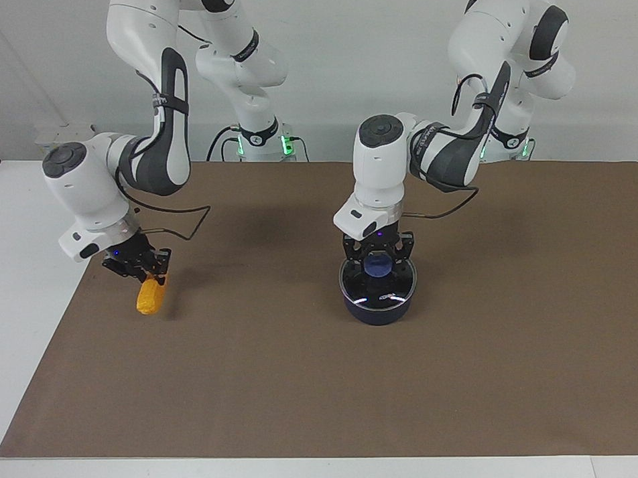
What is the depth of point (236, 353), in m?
0.889
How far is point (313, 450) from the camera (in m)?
0.783
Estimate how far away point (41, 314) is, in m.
0.933
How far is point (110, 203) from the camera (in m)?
0.705
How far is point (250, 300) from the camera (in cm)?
96.7
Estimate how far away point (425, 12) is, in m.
1.506
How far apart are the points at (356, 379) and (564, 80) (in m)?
0.923
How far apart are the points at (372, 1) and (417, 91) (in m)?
0.420
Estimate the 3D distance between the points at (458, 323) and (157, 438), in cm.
65.5
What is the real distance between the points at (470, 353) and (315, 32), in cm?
130.1
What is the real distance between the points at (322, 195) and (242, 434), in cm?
63.4
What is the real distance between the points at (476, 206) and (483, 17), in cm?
53.0
